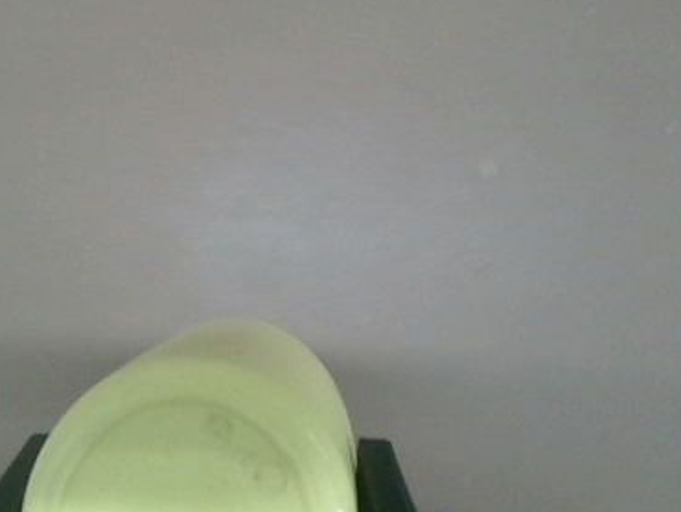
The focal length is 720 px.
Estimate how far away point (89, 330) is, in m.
0.340
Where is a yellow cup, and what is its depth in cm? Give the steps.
Pixel: (190, 511)
Opposite edges: (28, 485), (354, 485)
Size in the image = 354 - 28 = 326 px
True size ≈ 5.7 cm
Depth = focal length × true size / size in the image = 720 × 5.7 / 326 = 12.6 cm
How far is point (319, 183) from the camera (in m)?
0.347
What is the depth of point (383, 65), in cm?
35.4
